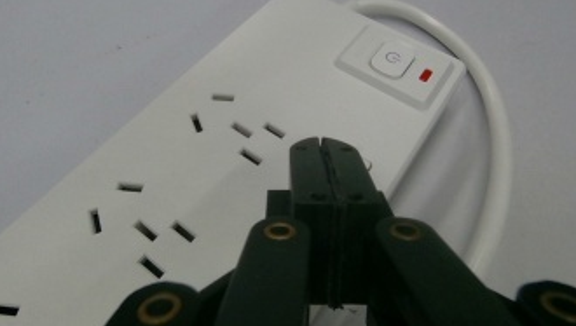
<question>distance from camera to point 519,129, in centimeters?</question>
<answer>Approximately 16.1 cm.</answer>
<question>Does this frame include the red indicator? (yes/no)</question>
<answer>Yes.</answer>
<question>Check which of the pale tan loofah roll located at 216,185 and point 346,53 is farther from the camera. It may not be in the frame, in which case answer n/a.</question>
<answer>n/a</answer>
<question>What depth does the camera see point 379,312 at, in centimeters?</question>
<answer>Approximately 7.4 cm.</answer>
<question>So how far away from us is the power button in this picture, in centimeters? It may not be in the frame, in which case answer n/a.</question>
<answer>Approximately 14.2 cm.</answer>
